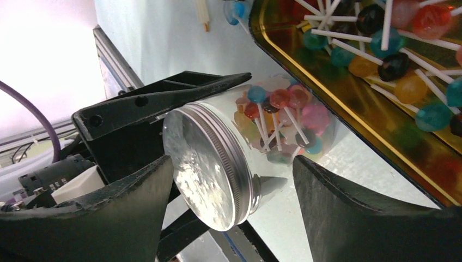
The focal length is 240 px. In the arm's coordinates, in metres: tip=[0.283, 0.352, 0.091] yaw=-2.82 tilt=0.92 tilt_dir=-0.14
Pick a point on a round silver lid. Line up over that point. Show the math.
Round silver lid: pixel (212, 177)
Going straight down, the gripper lands at: (231, 159)
Gap right in the image ≈ 0.008 m (measured parallel to the ground, though from here the point appears left of the landing spot)
Gap up in the image ≈ 0.002 m
Image right, in the arm's axes = (cos(yaw), sin(yaw)) = (cos(-2.82), sin(-2.82)) = (-0.949, -0.316)
Image up, in the arm's axes = (-sin(yaw), cos(yaw)) = (0.316, -0.949)
Move = gap right * image right + gap up * image up = 0.008 * (-0.949, -0.316) + 0.002 * (0.316, -0.949) = (-0.007, -0.004) m
Goal = tip + move = (0.283, 0.352) + (-0.007, -0.004) = (0.276, 0.348) m
Length of the move = sqrt((-0.007)^2 + (-0.004)^2) = 0.008 m
Already lined up (within 0.02 m)? 0.008 < 0.02, so yes
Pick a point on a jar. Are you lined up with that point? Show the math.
Jar: pixel (233, 165)
Going straight down, the gripper lands at: (231, 159)
Gap right in the image ≈ 0.020 m
Gap up in the image ≈ 0.015 m (measured parallel to the ground, though from here the point appears below the landing spot)
Image right, in the arm's axes = (cos(yaw), sin(yaw)) = (cos(-2.82), sin(-2.82)) = (-0.949, -0.316)
Image up, in the arm's axes = (-sin(yaw), cos(yaw)) = (0.316, -0.949)
Move = gap right * image right + gap up * image up = 0.020 * (-0.949, -0.316) + 0.015 * (0.316, -0.949) = (-0.014, -0.021) m
Goal = tip + move = (0.283, 0.352) + (-0.014, -0.021) = (0.269, 0.331) m
Length of the move = sqrt((-0.014)^2 + (-0.021)^2) = 0.025 m
Lined up (within 0.02 m)? 0.025 >= 0.02, so no
